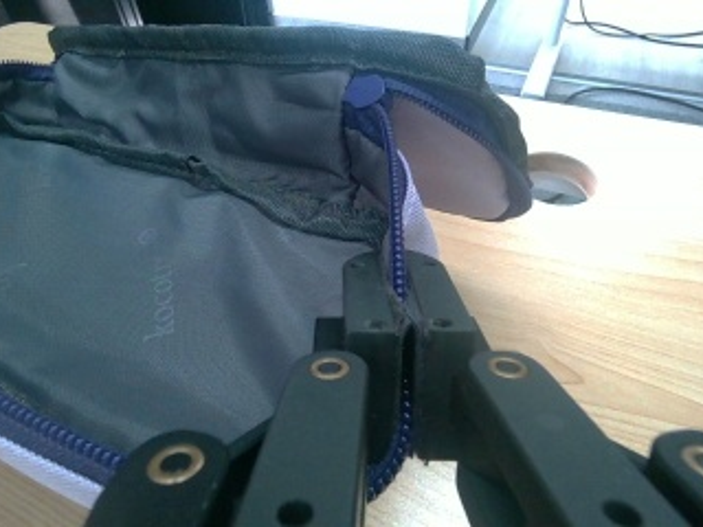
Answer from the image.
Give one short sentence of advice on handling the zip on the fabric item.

Pull the zip slowly along its track and keep the lining fabric clear of the teeth.

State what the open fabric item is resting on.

The open fabric item is resting on a light wood-grain surface.

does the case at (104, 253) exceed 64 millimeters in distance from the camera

yes

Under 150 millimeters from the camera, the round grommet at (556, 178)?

no

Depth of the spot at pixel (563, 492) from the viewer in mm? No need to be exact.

48

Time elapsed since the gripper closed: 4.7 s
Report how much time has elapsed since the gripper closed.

4.7 s have elapsed since the gripper closed.

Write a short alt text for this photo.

Gripper at an open zipped fabric case

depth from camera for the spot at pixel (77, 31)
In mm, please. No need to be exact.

179

